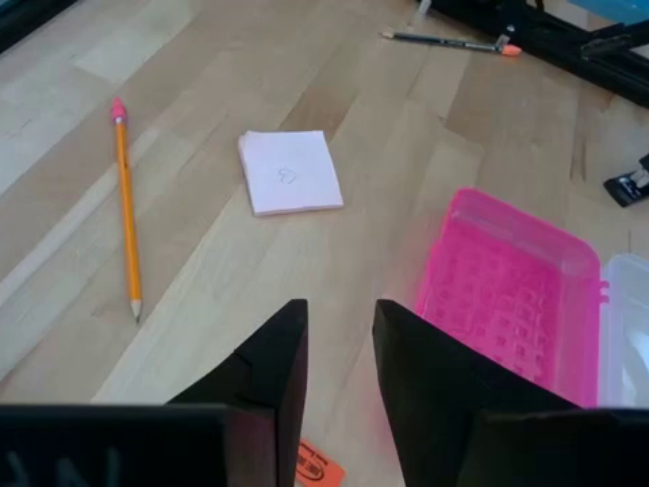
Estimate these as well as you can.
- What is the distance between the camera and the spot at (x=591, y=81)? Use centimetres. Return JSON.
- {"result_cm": 58.3}
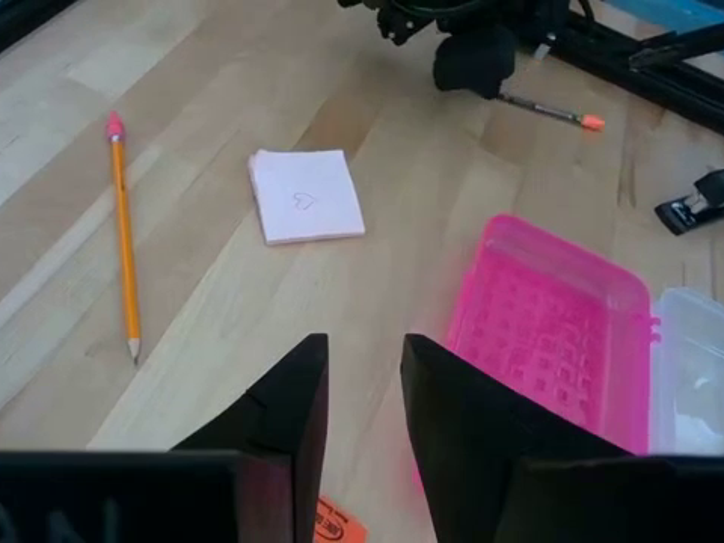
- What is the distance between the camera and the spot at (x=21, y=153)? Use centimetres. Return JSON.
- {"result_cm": 32.6}
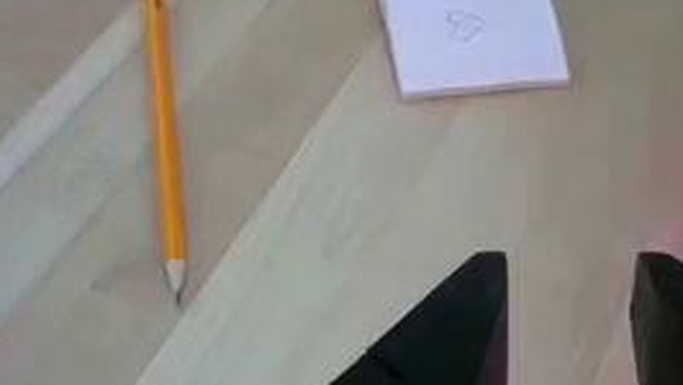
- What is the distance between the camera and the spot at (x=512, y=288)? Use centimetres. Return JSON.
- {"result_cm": 31.5}
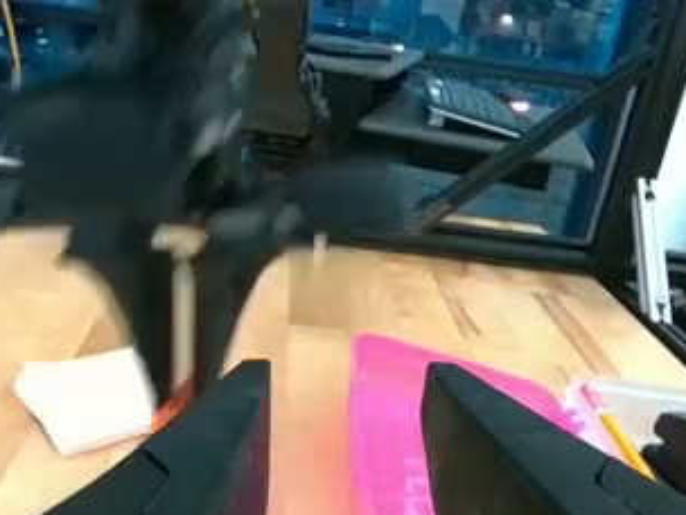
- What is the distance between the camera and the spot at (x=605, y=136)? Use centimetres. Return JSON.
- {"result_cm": 78.9}
